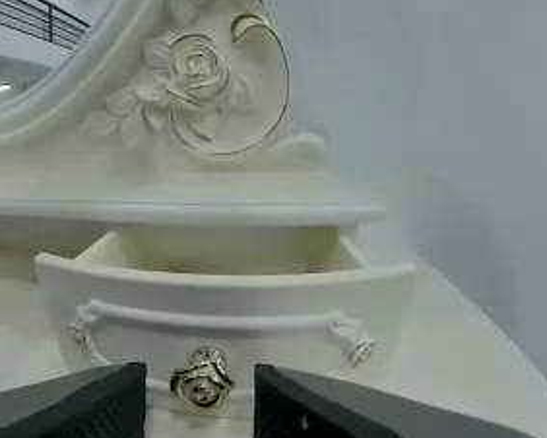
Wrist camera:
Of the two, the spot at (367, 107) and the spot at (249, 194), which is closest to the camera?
The spot at (249, 194).

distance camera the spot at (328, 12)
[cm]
24.4cm.

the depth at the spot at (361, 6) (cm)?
24.6cm.

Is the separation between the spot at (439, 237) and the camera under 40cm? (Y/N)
Y.

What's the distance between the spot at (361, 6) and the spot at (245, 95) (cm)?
14.2cm.

